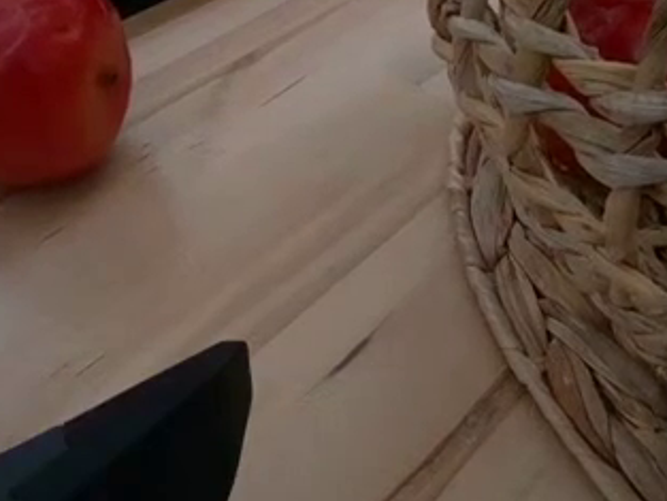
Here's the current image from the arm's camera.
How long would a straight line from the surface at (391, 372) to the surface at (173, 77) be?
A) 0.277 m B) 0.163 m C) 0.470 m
B
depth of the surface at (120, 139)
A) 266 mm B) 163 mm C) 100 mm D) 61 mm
A
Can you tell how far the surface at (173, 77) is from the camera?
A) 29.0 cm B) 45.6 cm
A
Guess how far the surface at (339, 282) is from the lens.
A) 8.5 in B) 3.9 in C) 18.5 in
A
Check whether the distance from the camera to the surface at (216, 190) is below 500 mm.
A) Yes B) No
A
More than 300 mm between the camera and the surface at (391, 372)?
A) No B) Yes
A
